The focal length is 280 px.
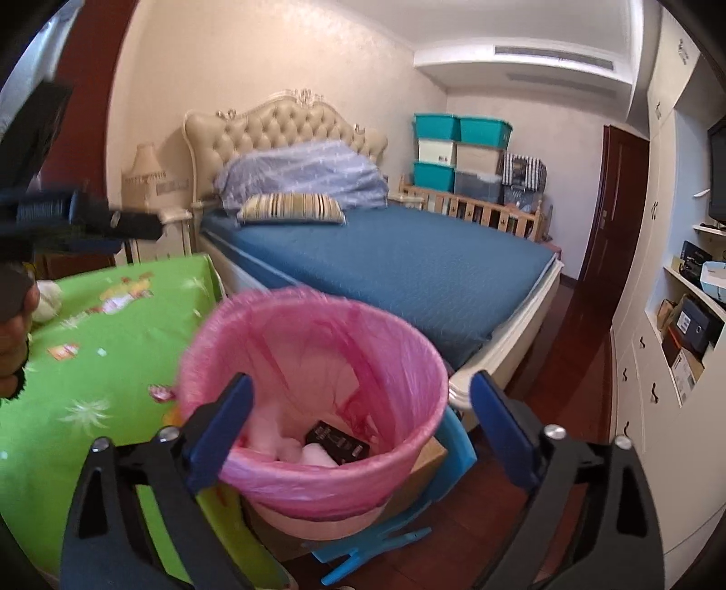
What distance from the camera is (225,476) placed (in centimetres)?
13.5

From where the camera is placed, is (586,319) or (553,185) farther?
(553,185)

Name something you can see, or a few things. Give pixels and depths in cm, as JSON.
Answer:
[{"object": "dark box", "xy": [337, 443], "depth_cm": 32.5}, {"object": "pink-lined bin", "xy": [313, 409], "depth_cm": 37.2}]

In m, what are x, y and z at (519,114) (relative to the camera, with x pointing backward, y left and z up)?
(-2.680, -2.094, 2.460)

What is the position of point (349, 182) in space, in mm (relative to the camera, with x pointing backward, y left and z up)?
(-1898, 91, 837)

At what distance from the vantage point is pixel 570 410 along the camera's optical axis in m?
1.081

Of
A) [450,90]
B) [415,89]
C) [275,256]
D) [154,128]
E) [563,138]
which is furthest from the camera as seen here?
[450,90]

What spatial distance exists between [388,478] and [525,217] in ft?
9.665

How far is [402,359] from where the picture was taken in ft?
0.981

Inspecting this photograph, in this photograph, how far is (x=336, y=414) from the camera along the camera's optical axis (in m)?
0.393

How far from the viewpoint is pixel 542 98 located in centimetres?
233.8

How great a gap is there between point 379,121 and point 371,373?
10.312ft

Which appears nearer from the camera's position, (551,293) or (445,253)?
(445,253)

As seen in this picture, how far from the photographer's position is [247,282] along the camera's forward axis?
4.003ft

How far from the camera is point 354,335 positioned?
33.4 cm

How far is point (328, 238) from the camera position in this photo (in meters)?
1.154

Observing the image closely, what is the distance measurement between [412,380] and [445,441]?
0.712 feet

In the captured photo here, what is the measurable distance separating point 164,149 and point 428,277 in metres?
1.983
